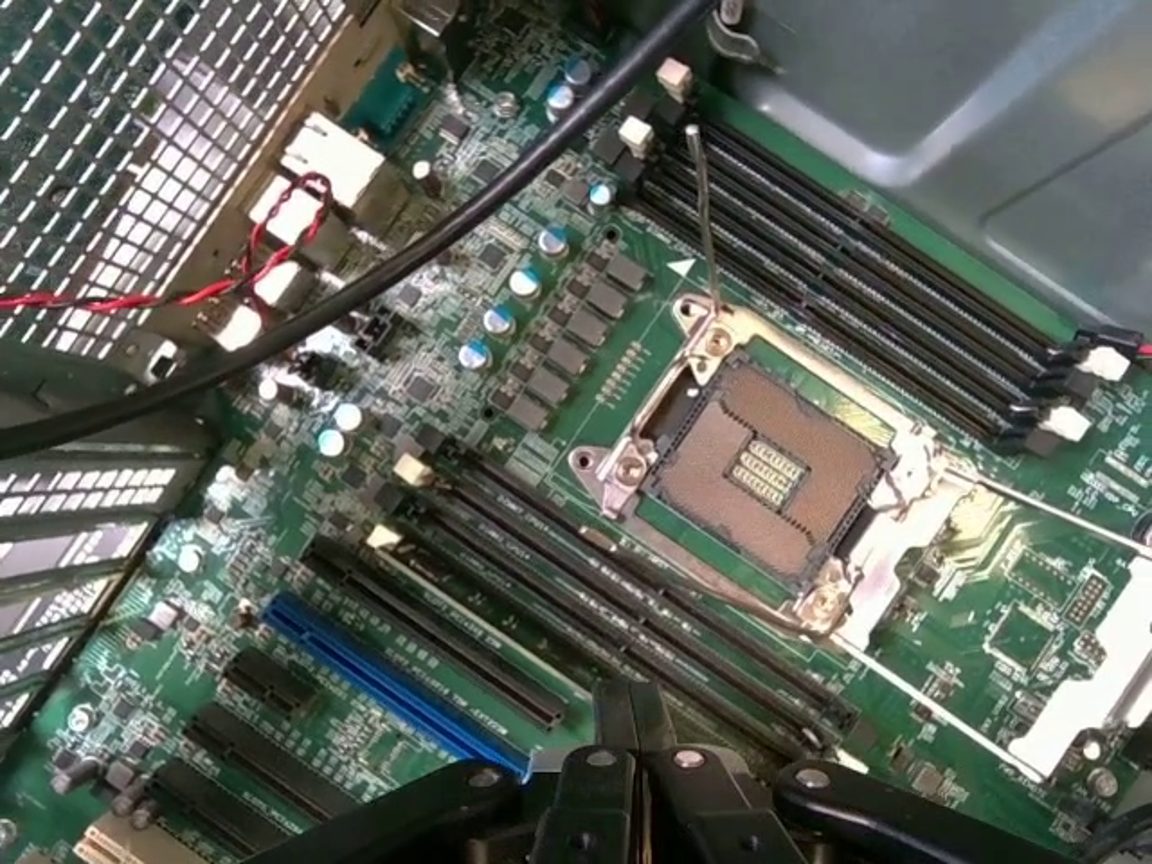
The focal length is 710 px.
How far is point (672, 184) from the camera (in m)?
0.212
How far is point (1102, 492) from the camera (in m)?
0.212
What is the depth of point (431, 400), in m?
0.216
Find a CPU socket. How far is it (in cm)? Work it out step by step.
Pixel: (765, 472)
Edge pixels: (649, 399), (897, 565)
Span in the image = sqrt((897 - 649)^2 + (565 - 399)^2) = 298 px
True span ≈ 8.6 cm
Distance from the camera = focal length * true span / span in the image = 710 * 8.6 / 298 = 20.5 cm
